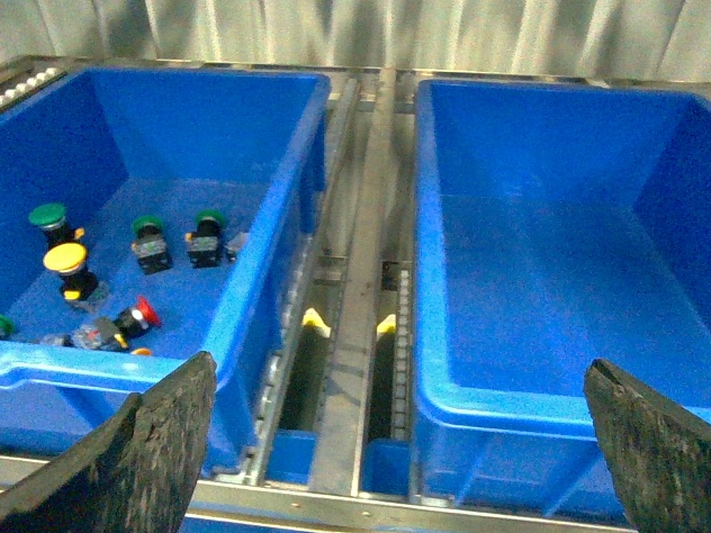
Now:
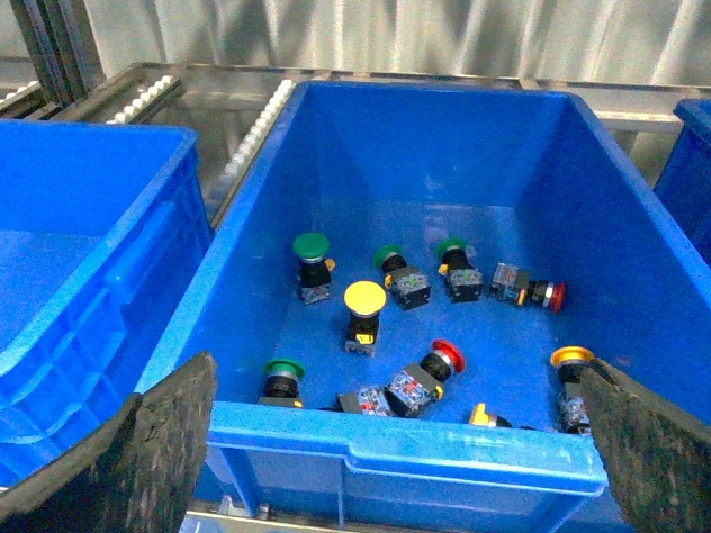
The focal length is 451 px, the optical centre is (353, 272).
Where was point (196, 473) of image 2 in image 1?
on the gripper
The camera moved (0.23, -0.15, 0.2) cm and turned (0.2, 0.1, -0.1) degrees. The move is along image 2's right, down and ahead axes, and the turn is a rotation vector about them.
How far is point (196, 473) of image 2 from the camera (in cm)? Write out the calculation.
Same point in image 1: it moves with the camera, so can't triangulate
Estimated depth: about 9.1 cm
